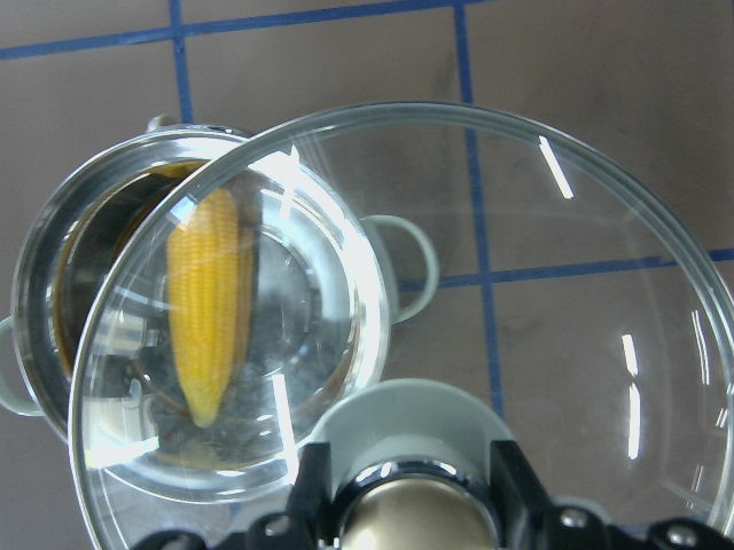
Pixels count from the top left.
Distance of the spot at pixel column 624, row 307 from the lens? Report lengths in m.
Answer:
0.463 metres.
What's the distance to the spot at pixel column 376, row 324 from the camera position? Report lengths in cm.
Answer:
31.5 centimetres.
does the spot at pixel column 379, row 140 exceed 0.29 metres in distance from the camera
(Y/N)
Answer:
Y.
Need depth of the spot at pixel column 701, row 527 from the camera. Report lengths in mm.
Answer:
102 millimetres.
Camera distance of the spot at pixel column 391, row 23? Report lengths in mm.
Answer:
454 millimetres.
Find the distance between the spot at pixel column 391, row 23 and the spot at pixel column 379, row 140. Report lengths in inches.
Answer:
4.0 inches.
